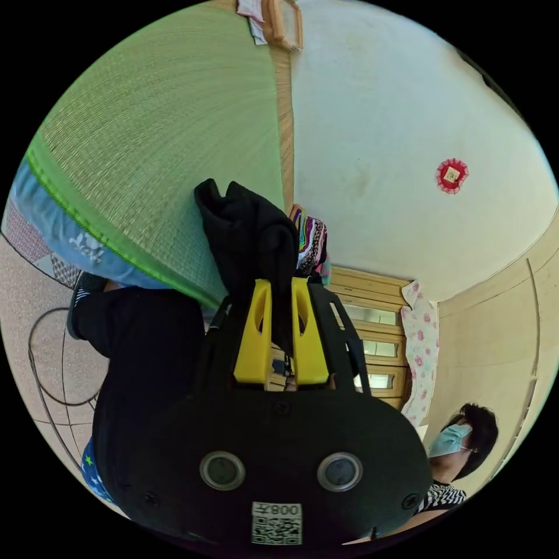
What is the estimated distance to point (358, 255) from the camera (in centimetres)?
154.6

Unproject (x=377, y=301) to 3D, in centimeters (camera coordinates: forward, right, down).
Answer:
(165.9, 109.2, 18.8)

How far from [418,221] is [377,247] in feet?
1.553

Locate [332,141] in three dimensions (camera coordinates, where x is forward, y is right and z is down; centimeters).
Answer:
(63.7, 27.2, -75.4)

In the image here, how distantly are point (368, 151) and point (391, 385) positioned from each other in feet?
6.987

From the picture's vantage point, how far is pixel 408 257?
1319 millimetres

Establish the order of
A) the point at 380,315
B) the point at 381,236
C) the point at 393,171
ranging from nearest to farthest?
the point at 393,171 → the point at 381,236 → the point at 380,315

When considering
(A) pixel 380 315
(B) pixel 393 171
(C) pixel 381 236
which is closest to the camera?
(B) pixel 393 171

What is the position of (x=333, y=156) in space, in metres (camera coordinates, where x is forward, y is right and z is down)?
(0.723, 0.293, -0.719)

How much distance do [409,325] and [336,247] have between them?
1.265m

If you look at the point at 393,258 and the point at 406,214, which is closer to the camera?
the point at 406,214

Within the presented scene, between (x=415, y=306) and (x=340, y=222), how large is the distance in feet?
4.707

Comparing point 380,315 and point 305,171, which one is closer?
point 305,171

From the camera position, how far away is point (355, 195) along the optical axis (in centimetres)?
92.9

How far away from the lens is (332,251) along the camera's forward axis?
5.231 ft

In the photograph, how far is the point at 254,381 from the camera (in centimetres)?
6.1

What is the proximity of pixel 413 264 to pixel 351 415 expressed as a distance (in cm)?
192.2

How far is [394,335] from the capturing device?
154.8 cm

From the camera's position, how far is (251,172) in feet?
1.267

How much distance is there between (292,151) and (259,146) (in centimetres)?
48.0

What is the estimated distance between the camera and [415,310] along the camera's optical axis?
1570 millimetres

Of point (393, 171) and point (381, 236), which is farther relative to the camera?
point (381, 236)

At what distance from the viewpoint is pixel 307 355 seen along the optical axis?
0.070m
